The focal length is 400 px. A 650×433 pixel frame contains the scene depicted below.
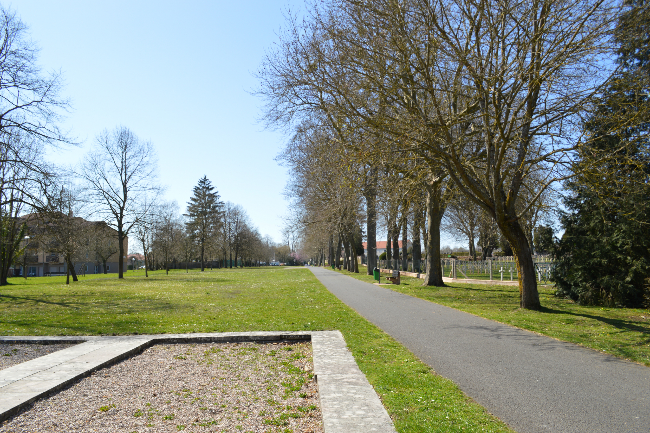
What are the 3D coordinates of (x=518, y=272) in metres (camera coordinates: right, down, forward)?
(6.25, 1.81, 13.03)

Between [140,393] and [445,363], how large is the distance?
15.1 feet

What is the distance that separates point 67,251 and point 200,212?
4082cm

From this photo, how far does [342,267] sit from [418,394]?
5393 centimetres

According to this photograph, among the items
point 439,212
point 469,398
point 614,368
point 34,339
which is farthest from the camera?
point 439,212

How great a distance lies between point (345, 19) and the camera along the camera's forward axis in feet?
38.4

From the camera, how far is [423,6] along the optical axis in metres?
11.0

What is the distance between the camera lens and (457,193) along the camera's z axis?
18969mm

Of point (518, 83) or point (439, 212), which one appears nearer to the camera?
point (518, 83)

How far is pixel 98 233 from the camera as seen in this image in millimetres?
36375

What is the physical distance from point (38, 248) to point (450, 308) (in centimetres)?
3876

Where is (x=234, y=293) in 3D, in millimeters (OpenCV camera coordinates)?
(-4293, 3632, 19203)

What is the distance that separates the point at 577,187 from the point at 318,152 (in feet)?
31.7

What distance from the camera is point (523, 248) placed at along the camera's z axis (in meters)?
12.6

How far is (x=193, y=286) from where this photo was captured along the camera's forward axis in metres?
24.2

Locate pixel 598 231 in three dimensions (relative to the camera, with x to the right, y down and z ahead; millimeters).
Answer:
(10042, 535, 14844)

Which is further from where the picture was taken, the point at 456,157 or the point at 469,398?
the point at 456,157

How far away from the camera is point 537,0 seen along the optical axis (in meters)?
9.61

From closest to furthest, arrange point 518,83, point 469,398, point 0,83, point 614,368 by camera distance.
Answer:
point 469,398
point 614,368
point 518,83
point 0,83

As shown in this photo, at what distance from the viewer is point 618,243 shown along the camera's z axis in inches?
537

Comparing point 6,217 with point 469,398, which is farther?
point 6,217

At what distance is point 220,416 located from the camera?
446 centimetres

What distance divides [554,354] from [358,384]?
4259 millimetres
